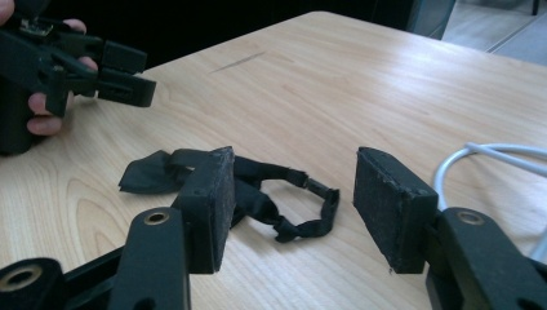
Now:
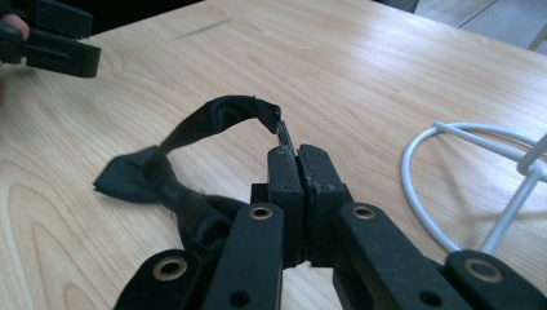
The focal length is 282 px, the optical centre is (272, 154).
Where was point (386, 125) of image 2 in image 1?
[416, 147]
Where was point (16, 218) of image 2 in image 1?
[82, 228]
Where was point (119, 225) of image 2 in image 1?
hidden
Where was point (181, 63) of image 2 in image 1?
[220, 93]
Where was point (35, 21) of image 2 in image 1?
[101, 61]
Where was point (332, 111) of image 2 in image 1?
[362, 134]
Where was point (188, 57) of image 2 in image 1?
[227, 87]
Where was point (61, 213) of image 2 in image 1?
[119, 225]
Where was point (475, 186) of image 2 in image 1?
[513, 207]
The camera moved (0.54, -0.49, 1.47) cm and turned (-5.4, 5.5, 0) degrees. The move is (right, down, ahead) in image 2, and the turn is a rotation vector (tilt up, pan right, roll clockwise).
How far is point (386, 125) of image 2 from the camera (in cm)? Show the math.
Match in image 1: (416, 147)
Lens distortion: small
Corrected for the turn = (416, 147) rotated by (5.4, -5.5, 0) degrees = (384, 121)
Parallax in y = 121 - 125 = -4 px, too small to triangulate
Estimated depth: about 22.9 cm
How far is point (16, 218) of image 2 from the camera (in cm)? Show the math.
Match in image 1: (82, 228)
Lens distortion: small
Corrected for the turn = (82, 228) rotated by (5.4, -5.5, 0) degrees = (44, 204)
Parallax in x = 44 - 16 = 28 px
Pixels from centre = 44 - 272 = -228 px
Depth = (focal length * move right - pixels from centre * move ahead) / parallax = (282 * 0.54 - (-228) * 1.47) / 28 = (152.28 - (-335.16)) / 28 = 487.44 / 28 = 17.4 cm
